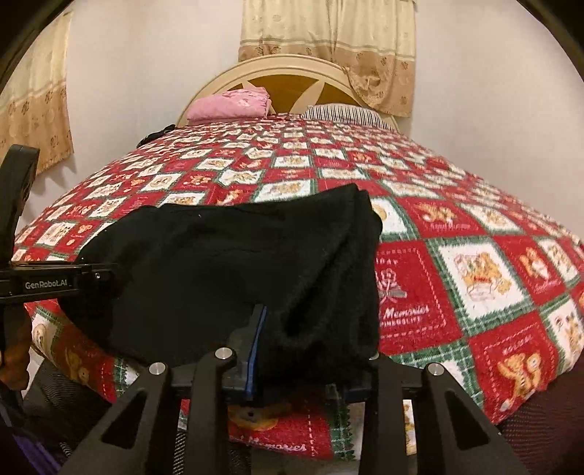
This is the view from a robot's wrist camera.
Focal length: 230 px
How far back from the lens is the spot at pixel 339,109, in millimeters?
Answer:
Looks like 1327 mm.
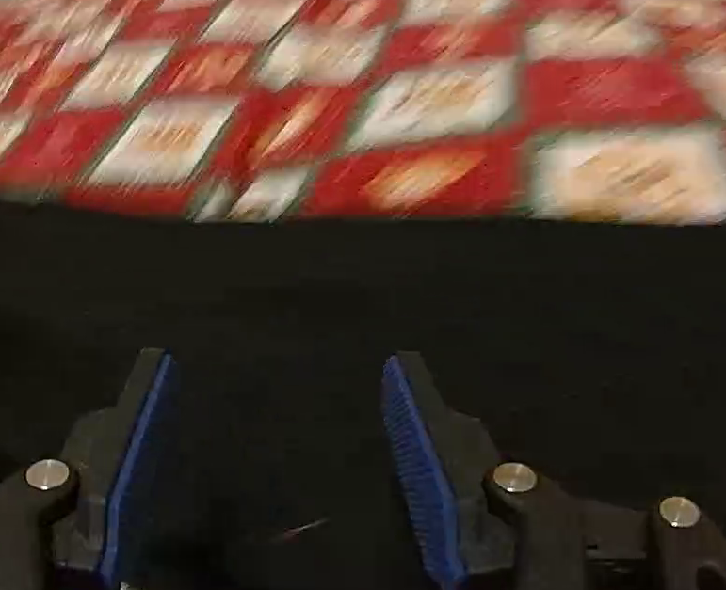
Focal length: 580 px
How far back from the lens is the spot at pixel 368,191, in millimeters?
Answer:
Looks like 249 mm.
